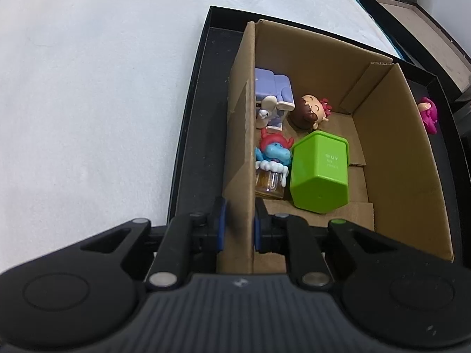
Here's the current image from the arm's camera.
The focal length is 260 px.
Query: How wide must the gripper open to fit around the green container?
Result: ~0.048 m
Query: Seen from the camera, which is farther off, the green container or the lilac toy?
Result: the lilac toy
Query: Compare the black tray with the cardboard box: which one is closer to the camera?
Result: the cardboard box
